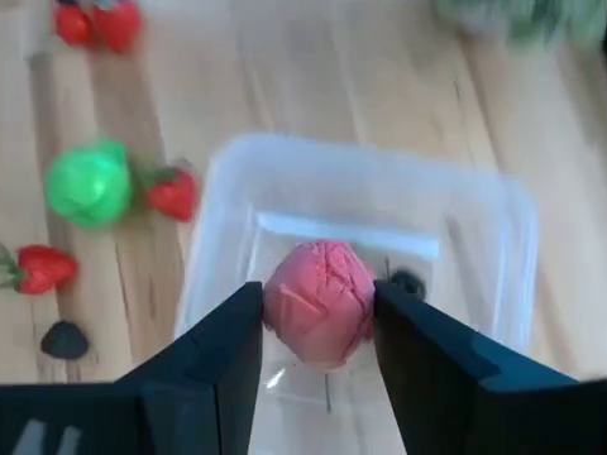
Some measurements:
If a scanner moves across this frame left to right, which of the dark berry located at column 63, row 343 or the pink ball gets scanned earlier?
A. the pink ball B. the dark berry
B
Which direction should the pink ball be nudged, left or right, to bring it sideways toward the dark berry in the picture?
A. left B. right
A
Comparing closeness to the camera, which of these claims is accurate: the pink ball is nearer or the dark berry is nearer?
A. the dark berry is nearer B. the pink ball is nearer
B
